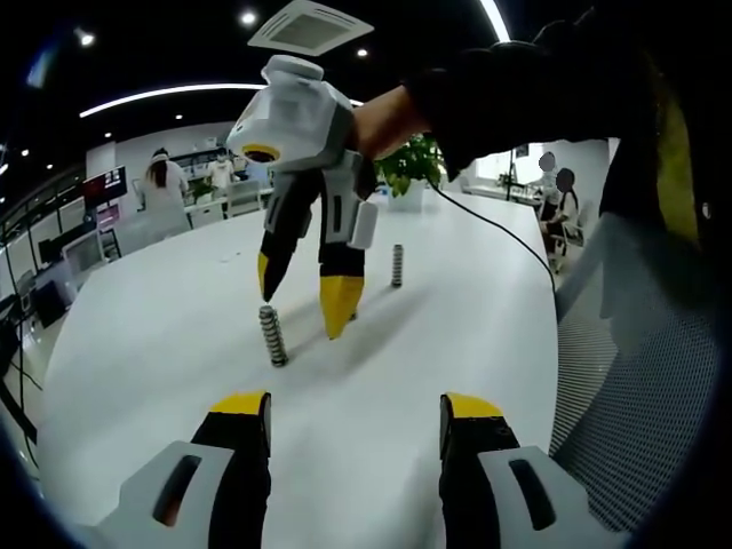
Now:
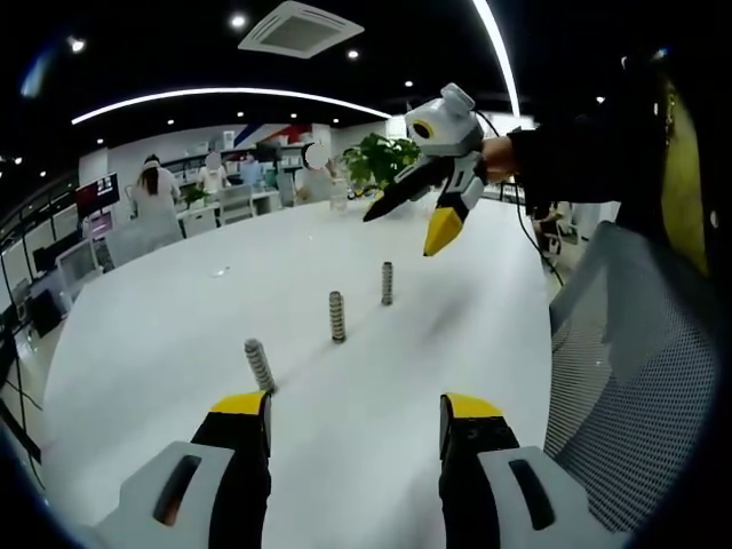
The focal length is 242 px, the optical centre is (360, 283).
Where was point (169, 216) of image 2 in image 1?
[177, 209]
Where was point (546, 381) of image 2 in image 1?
[554, 363]
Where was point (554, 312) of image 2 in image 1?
[559, 299]
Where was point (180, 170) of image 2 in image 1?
[188, 165]
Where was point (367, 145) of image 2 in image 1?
hidden
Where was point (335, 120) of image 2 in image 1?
hidden
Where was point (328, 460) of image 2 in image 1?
[335, 434]
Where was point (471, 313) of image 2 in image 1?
[479, 298]
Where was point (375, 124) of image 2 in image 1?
hidden
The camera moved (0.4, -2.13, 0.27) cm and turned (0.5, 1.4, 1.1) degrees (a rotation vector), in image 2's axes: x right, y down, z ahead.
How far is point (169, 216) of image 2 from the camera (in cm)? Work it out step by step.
Match in image 1: (177, 209)
Lens distortion: too large to triangulate
Depth: about 132.9 cm
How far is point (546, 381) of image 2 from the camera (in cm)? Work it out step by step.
Match in image 1: (554, 363)
Lens distortion: too large to triangulate
Depth: about 17.8 cm
